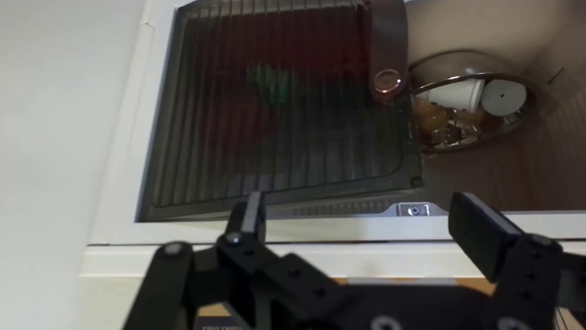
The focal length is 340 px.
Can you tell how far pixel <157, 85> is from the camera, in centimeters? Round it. Looks like 28 centimeters.
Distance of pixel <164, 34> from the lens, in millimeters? It's about 311 millimeters away.
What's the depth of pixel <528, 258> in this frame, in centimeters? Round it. The depth is 10 centimeters.
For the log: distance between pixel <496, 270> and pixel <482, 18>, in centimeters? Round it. Approximately 35 centimeters.
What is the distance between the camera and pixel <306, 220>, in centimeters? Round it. Depth: 23 centimeters.
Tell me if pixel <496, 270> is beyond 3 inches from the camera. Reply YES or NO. YES
